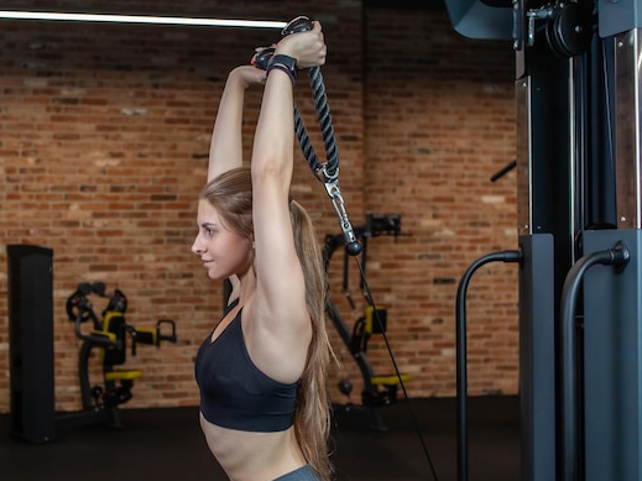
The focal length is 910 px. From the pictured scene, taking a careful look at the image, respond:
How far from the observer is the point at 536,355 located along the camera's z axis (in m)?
2.57

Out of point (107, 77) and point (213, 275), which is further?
point (107, 77)

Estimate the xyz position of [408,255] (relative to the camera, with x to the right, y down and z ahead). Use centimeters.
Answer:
(73, 12, 755)

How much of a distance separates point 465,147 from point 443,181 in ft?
1.14

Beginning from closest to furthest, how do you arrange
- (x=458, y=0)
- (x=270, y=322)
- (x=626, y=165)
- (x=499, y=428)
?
(x=270, y=322) → (x=626, y=165) → (x=458, y=0) → (x=499, y=428)

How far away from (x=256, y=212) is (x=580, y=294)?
127 cm

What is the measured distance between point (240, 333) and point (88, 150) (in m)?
5.54

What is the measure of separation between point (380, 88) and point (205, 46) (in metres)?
1.47

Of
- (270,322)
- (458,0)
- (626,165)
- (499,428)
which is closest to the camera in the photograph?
(270,322)

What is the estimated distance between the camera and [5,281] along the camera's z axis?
687cm

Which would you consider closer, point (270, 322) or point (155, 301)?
point (270, 322)

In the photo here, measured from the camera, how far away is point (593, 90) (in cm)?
255

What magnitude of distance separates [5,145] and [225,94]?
5060mm

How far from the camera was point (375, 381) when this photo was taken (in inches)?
248

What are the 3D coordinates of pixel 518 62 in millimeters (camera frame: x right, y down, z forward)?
(585, -527, 2708)

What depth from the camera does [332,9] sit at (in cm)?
734

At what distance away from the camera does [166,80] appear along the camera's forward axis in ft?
23.5

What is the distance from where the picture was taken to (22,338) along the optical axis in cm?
610

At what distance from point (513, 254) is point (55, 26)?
212 inches

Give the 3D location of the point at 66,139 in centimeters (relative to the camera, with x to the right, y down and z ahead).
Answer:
(-197, -78, 699)

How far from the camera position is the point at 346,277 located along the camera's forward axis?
6741 millimetres

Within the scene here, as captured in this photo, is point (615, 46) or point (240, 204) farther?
point (615, 46)

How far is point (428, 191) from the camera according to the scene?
761 cm
